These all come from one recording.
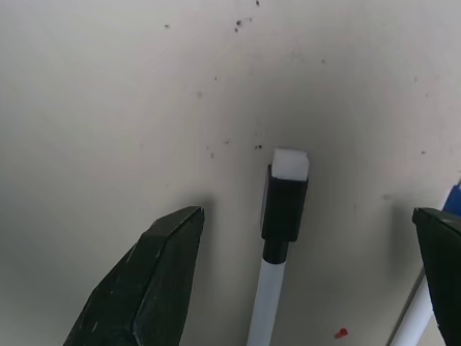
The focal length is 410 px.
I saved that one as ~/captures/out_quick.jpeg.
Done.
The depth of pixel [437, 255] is 10.2cm.
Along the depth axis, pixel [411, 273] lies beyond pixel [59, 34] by 3.6cm.
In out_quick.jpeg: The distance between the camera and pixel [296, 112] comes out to 13.7cm.
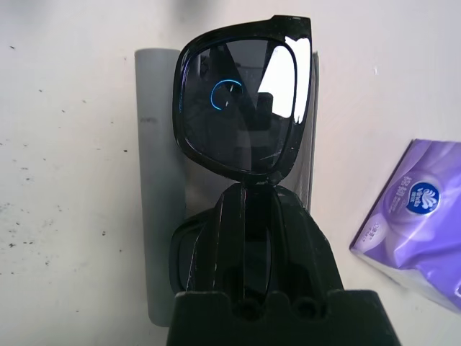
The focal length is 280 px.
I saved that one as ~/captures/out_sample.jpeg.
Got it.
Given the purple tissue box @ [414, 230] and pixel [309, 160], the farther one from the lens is the purple tissue box @ [414, 230].
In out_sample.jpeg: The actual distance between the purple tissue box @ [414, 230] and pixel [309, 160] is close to 12.9cm.
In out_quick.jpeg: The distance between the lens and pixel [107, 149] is 14.4cm.
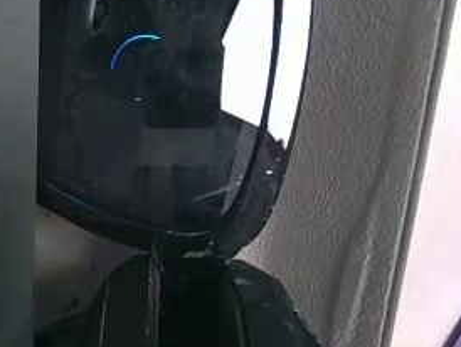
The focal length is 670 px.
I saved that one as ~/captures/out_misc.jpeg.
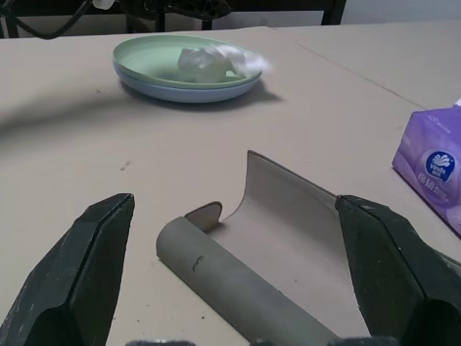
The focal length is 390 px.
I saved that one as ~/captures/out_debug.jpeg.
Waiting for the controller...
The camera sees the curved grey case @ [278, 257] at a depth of 25.7cm.
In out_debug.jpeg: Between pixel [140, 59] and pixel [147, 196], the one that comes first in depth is pixel [147, 196].
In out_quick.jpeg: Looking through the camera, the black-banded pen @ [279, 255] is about 15.2cm away.
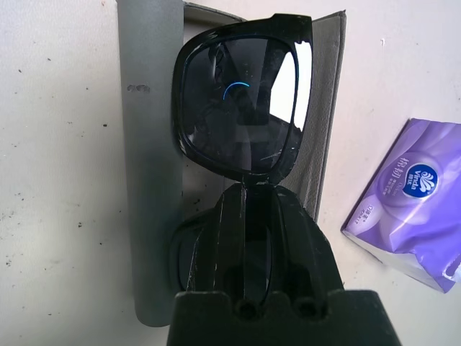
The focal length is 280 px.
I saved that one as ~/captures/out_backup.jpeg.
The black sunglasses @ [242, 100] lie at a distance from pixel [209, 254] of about 5.7cm.
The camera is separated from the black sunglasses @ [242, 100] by 10.7cm.
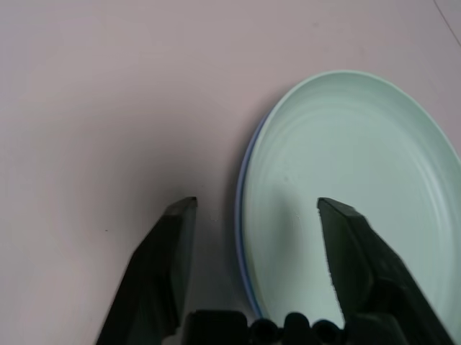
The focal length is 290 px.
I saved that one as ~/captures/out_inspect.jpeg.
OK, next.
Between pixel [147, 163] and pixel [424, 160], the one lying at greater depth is pixel [424, 160].
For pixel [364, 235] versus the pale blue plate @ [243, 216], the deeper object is the pale blue plate @ [243, 216].
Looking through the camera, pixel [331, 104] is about 19.2cm away.
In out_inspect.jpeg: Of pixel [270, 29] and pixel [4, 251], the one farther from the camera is pixel [270, 29].
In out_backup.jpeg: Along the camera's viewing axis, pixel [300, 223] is 9.3cm out.
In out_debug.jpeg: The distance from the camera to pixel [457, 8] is 158.0cm.
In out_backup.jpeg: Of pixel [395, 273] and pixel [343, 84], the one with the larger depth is pixel [395, 273].
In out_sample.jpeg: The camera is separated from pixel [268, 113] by 10.8cm.
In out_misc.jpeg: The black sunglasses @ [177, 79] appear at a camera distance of 11.0cm.
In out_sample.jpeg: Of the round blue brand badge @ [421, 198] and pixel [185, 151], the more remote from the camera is the round blue brand badge @ [421, 198].
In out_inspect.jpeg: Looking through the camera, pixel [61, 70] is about 15.1cm away.
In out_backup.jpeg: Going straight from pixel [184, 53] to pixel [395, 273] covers 36.0cm.
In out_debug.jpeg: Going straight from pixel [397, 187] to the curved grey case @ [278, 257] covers 16.0cm.
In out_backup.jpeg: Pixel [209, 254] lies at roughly 8.5cm from the camera.
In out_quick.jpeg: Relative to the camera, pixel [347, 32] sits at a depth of 12.6cm.
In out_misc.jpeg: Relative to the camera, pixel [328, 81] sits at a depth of 13.7cm.
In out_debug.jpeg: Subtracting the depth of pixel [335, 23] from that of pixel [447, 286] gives -156.9cm.
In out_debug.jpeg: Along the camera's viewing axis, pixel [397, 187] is 35.9cm out.
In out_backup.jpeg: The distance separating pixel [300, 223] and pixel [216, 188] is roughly 7.9cm.
